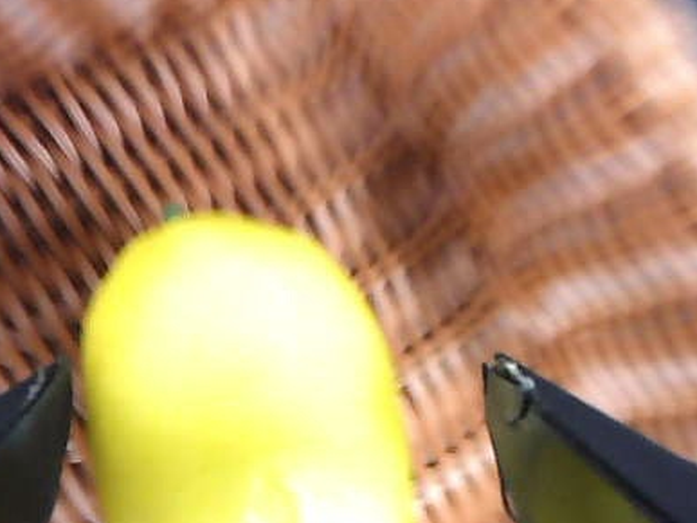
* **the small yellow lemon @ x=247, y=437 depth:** 12.3 cm
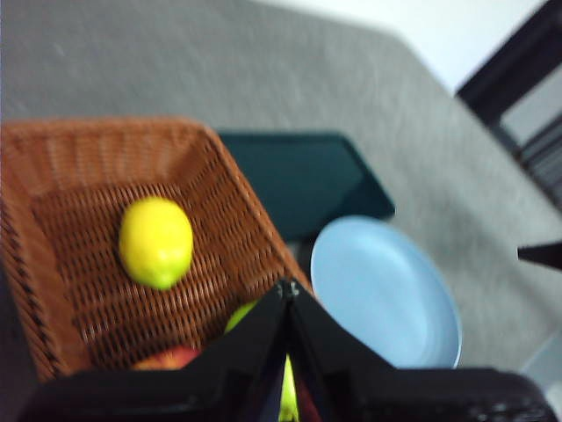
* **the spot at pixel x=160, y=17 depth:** 58.8 cm
